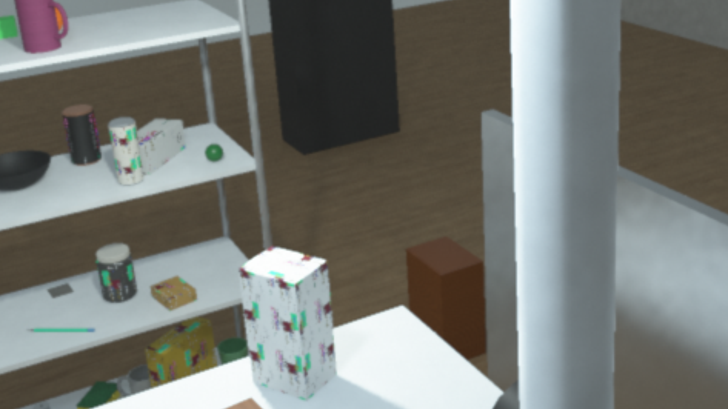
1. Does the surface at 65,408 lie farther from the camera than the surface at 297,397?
yes
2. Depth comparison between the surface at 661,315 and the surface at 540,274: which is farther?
the surface at 661,315
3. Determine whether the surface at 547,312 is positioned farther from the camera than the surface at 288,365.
no
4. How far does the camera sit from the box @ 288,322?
117.5 centimetres
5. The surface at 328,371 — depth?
124.1 centimetres
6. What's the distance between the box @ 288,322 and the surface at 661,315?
43.8 centimetres
